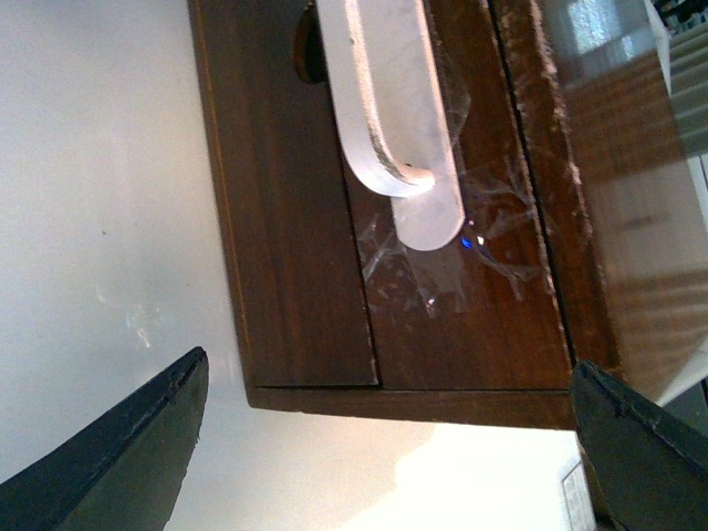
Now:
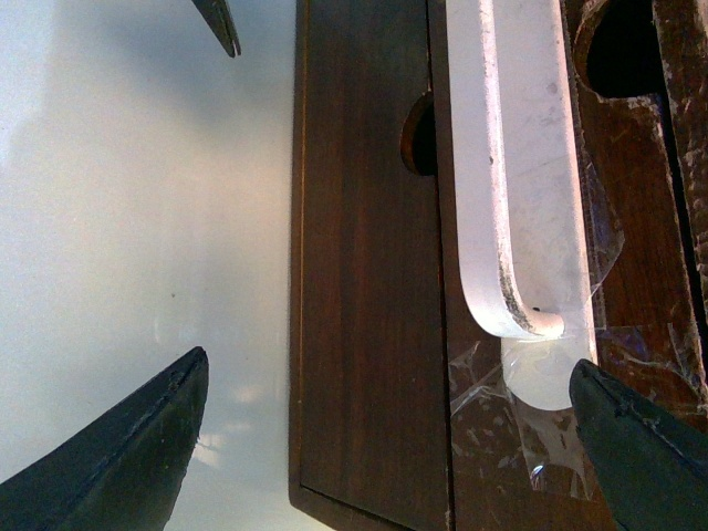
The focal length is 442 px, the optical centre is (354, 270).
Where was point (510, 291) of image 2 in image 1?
[380, 146]
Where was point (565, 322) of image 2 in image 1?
[434, 174]
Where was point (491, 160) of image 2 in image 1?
[352, 42]
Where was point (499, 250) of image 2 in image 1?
[366, 114]
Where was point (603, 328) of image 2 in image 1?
[463, 173]
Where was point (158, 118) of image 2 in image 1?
[54, 62]
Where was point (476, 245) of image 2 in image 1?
[350, 116]
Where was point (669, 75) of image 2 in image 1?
out of view
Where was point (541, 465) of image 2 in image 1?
[434, 296]
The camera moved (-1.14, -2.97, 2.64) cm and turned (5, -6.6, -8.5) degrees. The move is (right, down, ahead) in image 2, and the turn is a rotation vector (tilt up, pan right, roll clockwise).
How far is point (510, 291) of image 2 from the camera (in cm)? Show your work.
Match in image 1: (380, 146)
Lens distortion: small
With the camera's turn undone = (380, 146) rotated by (-5, 6.6, 8.5) degrees = (446, 194)
Disparity in y = 194 - 291 = -97 px
Pixels from centre = 194 - 270 = -76 px
Depth = (focal length * move down - pixels from centre * move ahead) / disparity = (442 * (-2.97) - (-76) * 2.64) / (-97) = (-1312.74 - (-200.64)) / (-97) = -1112.1 / (-97) = 11.5 cm
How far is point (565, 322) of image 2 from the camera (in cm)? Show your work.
Match in image 1: (434, 174)
Lens distortion: small
With the camera's turn undone = (434, 174) rotated by (-5, 6.6, 8.5) degrees = (497, 228)
Disparity in y = 228 - 322 = -94 px
Pixels from centre = 228 - 270 = -42 px
Depth = (focal length * move down - pixels from centre * move ahead) / disparity = (442 * (-2.97) - (-42) * 2.64) / (-94) = (-1312.74 - (-110.88)) / (-94) = -1201.86 / (-94) = 12.8 cm
